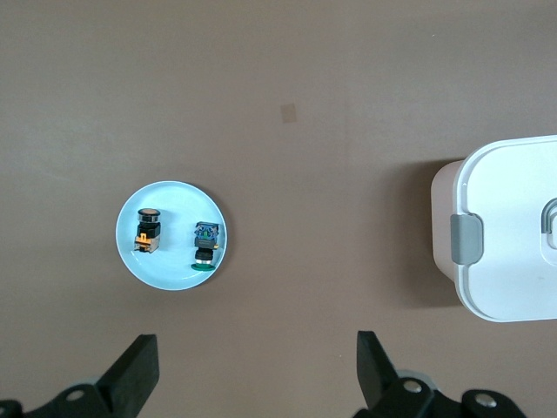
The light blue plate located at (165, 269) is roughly 185 mm across.
